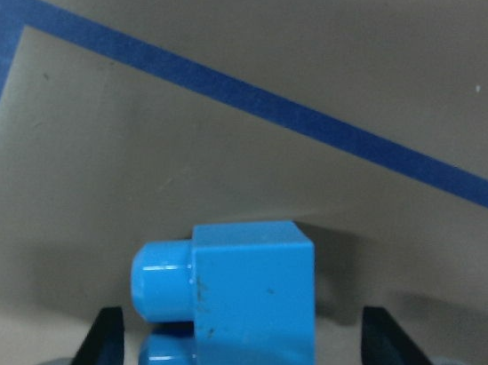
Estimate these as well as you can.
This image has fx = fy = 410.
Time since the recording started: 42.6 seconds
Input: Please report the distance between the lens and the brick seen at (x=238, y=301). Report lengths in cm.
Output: 11.8 cm
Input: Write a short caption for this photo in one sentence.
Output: A bright blue toy block with round studs lies on a grey surface with a dark blue line.
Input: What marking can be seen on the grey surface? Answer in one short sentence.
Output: A dark blue stripe runs across the grey surface.
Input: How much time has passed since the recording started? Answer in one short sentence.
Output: It has been 42.6 seconds since the recording started.
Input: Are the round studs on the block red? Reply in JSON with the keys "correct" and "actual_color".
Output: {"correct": false, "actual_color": "blue"}
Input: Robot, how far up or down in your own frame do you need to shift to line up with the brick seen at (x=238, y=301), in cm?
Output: 2.4 cm up
